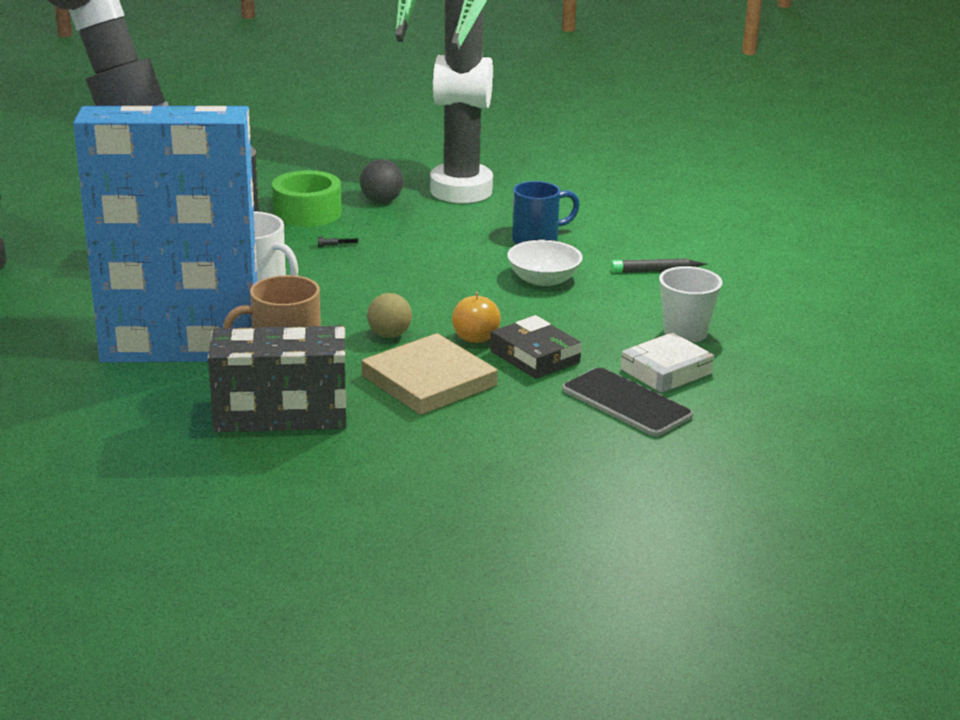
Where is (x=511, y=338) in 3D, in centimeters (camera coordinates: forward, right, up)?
(187.9, 3.9, 2.7)

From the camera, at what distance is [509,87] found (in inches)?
111.12

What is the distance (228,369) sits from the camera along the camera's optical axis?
168.7 centimetres

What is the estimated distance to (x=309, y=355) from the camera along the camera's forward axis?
168.9 cm

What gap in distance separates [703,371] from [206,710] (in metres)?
0.799

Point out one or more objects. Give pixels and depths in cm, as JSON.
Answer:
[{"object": "box", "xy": [166, 226], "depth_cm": 178.1}]

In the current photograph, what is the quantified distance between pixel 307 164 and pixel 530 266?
1.711 feet

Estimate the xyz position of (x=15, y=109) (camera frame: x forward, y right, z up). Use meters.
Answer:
(2.656, -0.812, 0.438)

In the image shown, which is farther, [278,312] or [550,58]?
[550,58]

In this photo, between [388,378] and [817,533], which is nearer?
[817,533]

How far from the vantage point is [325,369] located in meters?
1.698

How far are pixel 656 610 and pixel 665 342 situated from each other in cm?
50.7

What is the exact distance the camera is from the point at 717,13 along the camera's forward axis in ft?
10.808

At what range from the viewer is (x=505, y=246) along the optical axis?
2.193 m

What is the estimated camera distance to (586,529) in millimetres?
1573

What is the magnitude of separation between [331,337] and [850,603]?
0.642 m

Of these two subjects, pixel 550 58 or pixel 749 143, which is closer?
pixel 749 143

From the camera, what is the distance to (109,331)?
1.842 meters
